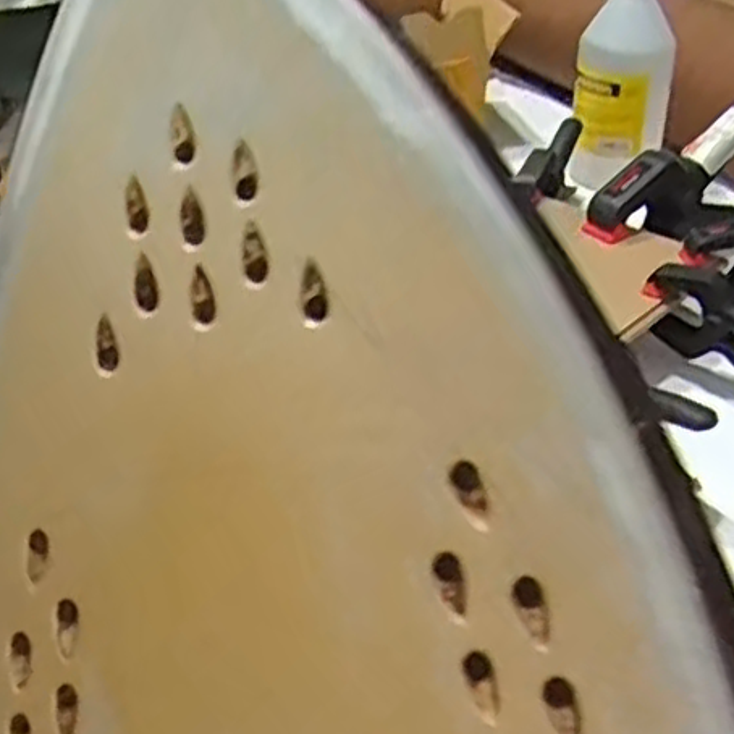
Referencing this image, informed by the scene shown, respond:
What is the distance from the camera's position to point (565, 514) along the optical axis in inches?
3.93

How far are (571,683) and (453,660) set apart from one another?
0.040 feet

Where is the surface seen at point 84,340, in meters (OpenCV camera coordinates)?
(-0.034, -0.003, 0.128)

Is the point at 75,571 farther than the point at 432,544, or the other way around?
the point at 75,571

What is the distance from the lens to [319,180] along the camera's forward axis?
114 millimetres

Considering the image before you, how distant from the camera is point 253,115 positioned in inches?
4.66

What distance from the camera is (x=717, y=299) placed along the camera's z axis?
62.8cm

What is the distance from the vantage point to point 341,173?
11.3cm

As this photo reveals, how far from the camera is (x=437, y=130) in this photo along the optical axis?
0.108 meters

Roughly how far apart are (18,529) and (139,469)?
0.067 ft

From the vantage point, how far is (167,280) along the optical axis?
123 millimetres

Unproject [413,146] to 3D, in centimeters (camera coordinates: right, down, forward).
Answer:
(0.5, -2.3, 10.9)

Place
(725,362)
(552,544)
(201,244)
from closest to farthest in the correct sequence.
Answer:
(552,544) → (201,244) → (725,362)

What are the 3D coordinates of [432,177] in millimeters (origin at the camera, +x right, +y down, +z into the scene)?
(7, -20, 108)

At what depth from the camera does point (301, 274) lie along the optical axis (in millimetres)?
115

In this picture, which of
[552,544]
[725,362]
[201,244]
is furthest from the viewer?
[725,362]

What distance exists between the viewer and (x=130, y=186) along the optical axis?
126 millimetres

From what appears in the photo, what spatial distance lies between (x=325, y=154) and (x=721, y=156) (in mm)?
703

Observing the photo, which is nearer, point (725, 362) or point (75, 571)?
point (75, 571)

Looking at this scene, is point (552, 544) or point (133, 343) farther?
point (133, 343)

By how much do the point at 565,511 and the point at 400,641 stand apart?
22 mm

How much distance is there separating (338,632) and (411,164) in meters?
0.050
